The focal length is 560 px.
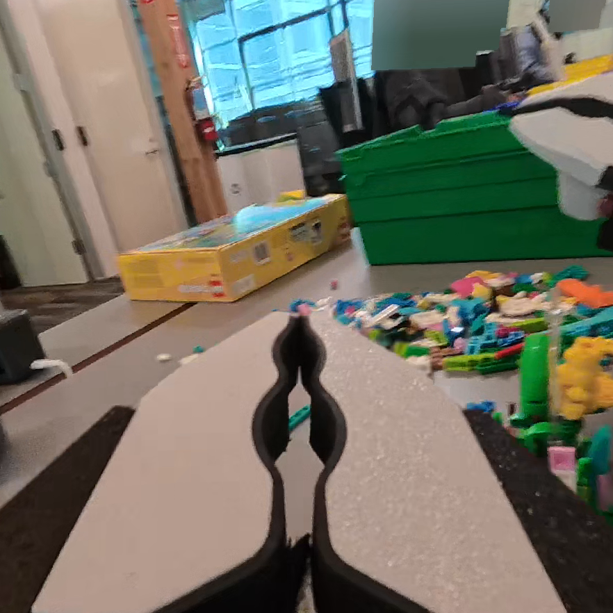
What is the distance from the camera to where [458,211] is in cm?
57.2

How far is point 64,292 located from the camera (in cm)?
458.9

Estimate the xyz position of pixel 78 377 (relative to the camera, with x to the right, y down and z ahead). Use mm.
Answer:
(-206, 66, 496)

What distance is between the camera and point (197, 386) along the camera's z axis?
99mm

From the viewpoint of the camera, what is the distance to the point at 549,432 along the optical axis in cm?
23.7

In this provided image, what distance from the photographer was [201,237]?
69.7 cm

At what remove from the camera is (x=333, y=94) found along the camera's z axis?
216.1cm

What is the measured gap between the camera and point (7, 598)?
2.42 inches

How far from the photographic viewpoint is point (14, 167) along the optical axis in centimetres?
468.5

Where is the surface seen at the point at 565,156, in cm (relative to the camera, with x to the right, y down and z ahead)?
(12.5, -7.1, 28.3)

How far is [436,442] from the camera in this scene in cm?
8.7
